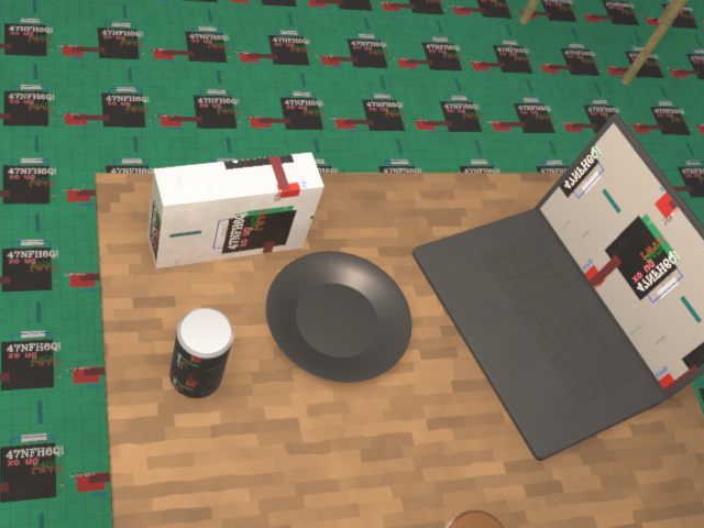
Which is further into the scene, the laptop at (593, 296) or the can at (200, 352)?
the laptop

What depth would a depth sensor at the camera report for the plate at (339, 317)? Roughly is fine.
1.3 m

If I'm looking through this camera, how far away is the point at (699, 261)? Roughly is fine.
1.2 m

